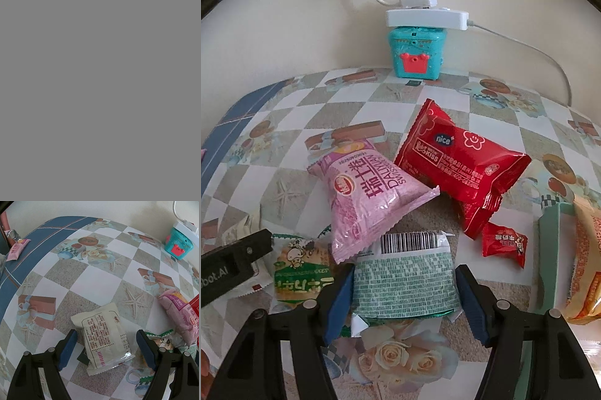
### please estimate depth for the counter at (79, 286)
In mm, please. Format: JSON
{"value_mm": 149}

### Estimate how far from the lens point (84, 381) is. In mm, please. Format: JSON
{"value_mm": 94}

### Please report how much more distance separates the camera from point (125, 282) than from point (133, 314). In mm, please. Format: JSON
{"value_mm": 21}

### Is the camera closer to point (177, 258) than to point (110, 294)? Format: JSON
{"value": false}

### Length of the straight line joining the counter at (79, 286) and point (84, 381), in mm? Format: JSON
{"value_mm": 146}

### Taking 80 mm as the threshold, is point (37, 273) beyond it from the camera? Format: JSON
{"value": true}

